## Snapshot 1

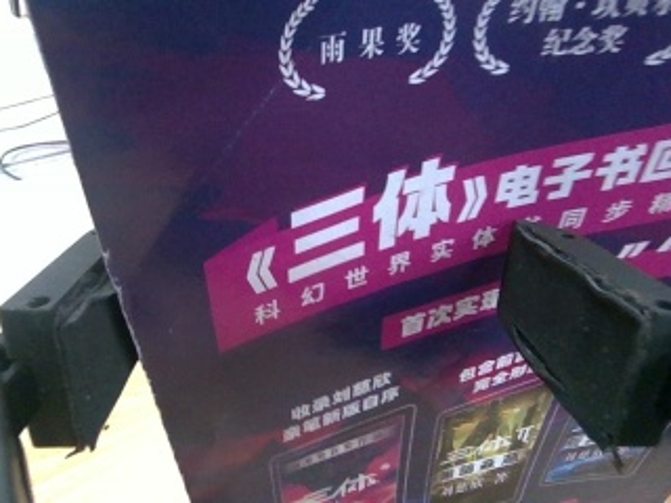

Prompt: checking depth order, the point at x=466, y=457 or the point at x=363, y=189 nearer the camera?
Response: The point at x=363, y=189

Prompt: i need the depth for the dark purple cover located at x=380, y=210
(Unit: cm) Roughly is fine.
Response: About 9cm

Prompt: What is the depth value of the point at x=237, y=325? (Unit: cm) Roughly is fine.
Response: About 8cm

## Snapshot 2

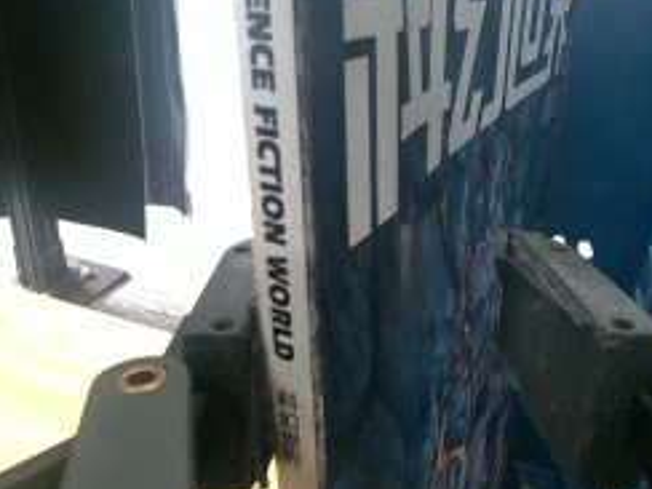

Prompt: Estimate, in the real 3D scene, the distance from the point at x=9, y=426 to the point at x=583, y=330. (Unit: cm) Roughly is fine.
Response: About 33cm

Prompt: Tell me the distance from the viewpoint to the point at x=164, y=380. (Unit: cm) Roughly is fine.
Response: About 7cm

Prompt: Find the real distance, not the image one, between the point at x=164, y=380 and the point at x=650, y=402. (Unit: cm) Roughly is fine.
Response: About 6cm

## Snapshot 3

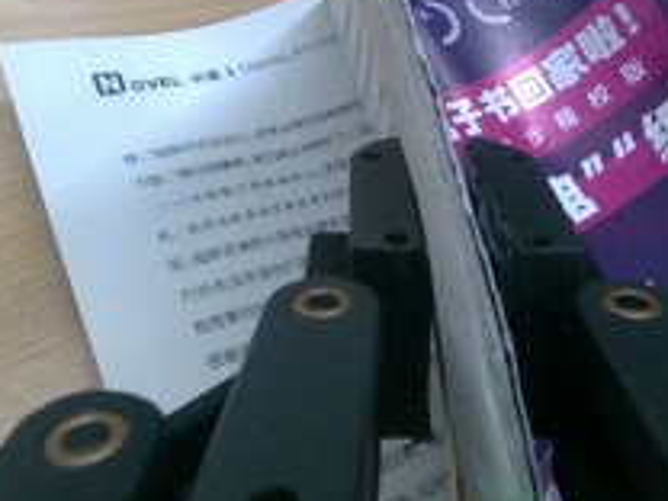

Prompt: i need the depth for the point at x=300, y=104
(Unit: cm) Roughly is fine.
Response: About 18cm

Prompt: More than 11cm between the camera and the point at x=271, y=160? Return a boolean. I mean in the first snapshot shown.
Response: False

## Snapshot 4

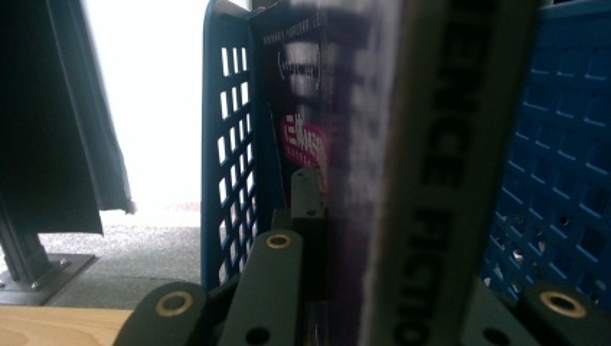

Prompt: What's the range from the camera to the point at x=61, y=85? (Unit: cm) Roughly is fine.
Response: About 106cm

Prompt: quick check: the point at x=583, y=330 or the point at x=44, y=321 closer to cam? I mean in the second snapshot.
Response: The point at x=583, y=330

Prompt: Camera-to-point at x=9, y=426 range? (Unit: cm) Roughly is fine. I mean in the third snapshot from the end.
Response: About 32cm

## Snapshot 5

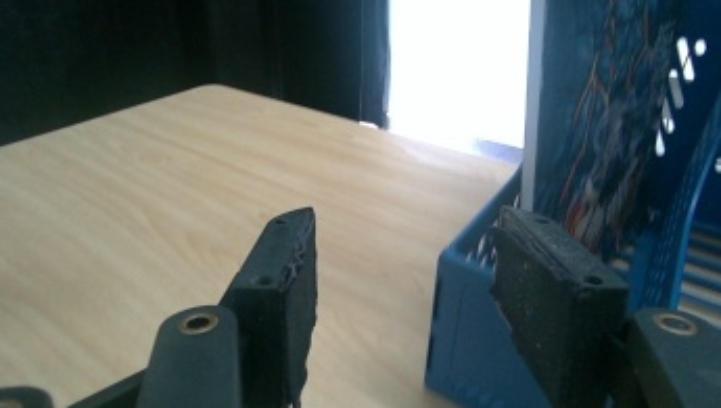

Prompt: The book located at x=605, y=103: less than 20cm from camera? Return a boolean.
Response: False

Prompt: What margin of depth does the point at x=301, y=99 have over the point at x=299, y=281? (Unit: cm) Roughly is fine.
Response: About 158cm

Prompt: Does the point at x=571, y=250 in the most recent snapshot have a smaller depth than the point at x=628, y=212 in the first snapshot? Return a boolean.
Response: True

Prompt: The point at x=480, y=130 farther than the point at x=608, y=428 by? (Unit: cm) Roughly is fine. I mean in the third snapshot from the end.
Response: About 9cm

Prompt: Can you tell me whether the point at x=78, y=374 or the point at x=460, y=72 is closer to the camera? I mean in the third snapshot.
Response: The point at x=78, y=374

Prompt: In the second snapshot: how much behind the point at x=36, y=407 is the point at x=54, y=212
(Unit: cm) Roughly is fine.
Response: About 116cm

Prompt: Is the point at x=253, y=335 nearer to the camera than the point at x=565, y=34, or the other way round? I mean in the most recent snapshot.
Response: The point at x=253, y=335

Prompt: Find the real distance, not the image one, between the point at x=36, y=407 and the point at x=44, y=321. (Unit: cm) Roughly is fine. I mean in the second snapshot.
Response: About 9cm

